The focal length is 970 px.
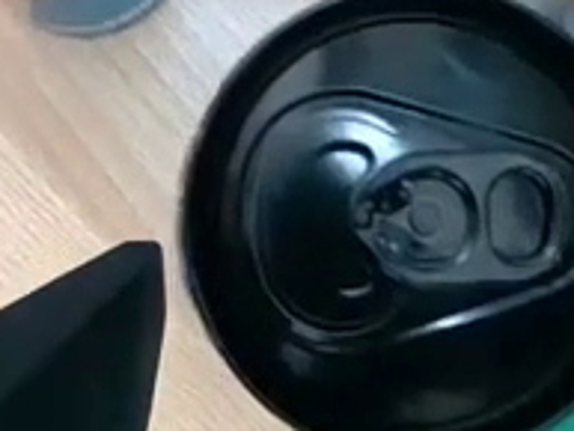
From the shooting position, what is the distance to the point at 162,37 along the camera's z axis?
259mm

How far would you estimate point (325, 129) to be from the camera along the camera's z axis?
124 mm

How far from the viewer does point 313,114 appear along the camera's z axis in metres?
0.124

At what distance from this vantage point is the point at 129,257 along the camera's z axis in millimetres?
102

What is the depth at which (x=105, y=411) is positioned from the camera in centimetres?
9.0

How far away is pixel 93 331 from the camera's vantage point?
3.40 inches

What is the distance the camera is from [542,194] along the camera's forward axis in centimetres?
12.0

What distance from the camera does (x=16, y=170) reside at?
258 mm

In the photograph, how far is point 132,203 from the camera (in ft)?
0.848

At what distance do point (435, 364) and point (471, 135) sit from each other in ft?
0.096

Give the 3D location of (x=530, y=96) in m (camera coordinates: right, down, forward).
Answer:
(0.032, -0.016, 0.124)

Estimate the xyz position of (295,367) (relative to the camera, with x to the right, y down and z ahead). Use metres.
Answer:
(0.001, 0.019, 0.123)

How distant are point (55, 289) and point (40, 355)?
1.6 centimetres

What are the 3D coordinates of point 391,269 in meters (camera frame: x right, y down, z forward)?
(0.013, 0.006, 0.121)
